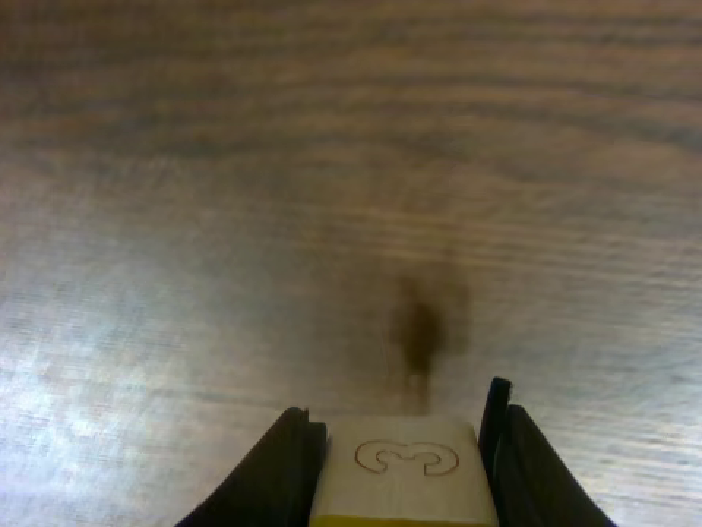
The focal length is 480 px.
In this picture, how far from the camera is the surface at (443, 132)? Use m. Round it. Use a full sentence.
Looking through the camera, the surface at (443, 132) is about 0.10 m away.
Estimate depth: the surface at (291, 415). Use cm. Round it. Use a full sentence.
Seen from the camera, the surface at (291, 415) lies at a depth of 8 cm.
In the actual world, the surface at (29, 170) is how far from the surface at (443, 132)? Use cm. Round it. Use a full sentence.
The segment joining the surface at (29, 170) and the surface at (443, 132) has a length of 10 cm.
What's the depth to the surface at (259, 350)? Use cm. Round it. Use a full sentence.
From the lens, the surface at (259, 350) is about 12 cm away.
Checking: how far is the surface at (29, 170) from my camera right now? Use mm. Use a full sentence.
The distance between the lens and the surface at (29, 170) is 119 mm.
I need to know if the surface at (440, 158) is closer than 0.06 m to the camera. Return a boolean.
false
